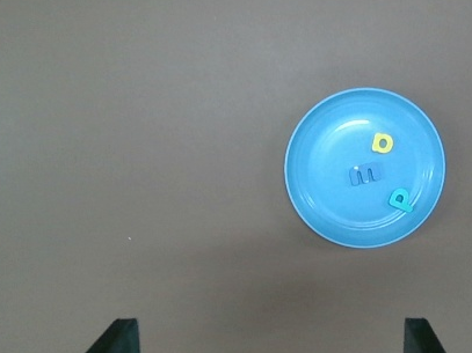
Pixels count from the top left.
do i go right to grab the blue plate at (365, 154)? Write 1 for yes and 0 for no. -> 1
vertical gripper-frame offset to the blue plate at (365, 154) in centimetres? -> Offset is 3.2 cm up.
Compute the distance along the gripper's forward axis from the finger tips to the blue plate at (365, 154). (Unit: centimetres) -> Around 40.6 cm forward.
